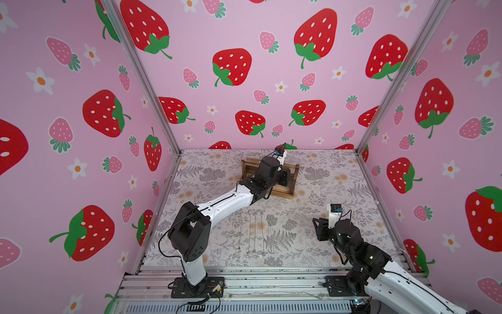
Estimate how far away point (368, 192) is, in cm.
104.4
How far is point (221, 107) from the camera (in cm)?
104.6
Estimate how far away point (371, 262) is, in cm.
55.8
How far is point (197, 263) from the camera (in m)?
0.57
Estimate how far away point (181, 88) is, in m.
0.95
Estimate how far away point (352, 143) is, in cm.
123.9
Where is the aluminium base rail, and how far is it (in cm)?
(249, 290), 75.4 cm
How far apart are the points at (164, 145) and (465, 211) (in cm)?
135.4
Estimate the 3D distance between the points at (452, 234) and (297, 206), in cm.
57.4
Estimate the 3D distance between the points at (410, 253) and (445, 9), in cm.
97.9
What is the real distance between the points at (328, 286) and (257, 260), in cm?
29.7
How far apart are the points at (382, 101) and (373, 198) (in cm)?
51.7
